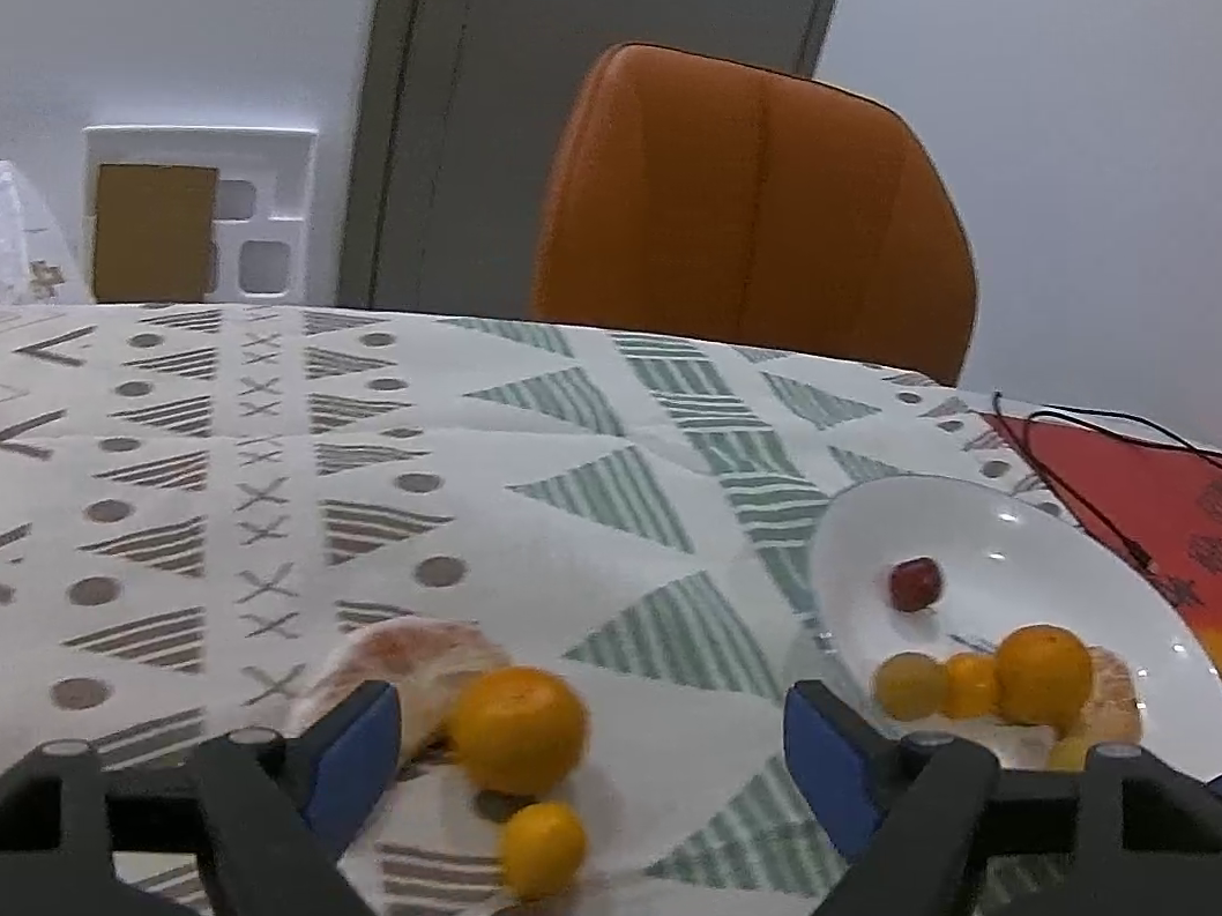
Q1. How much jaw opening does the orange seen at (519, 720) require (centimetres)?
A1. 3.9cm

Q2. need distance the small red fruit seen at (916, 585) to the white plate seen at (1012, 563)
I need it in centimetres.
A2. 7.3cm

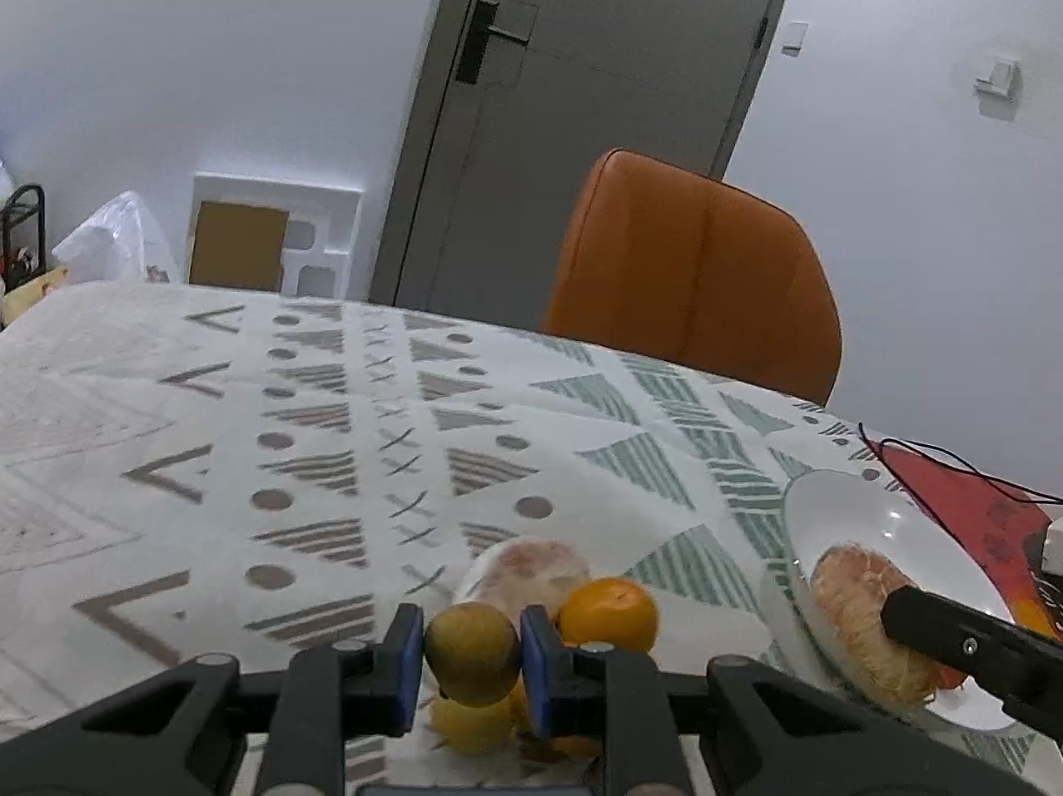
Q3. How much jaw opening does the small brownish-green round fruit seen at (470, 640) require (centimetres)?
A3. 2.0cm

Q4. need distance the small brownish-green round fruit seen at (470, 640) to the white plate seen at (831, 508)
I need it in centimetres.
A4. 31.2cm

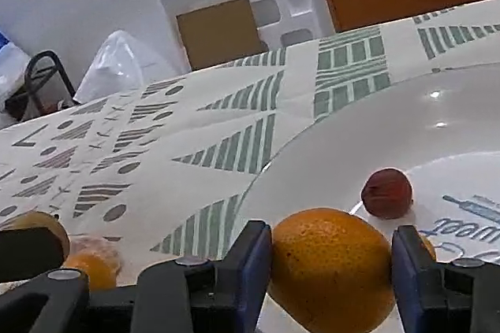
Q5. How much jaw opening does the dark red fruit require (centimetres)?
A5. 2.4cm

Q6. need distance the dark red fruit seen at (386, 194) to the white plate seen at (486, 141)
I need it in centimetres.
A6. 6.7cm

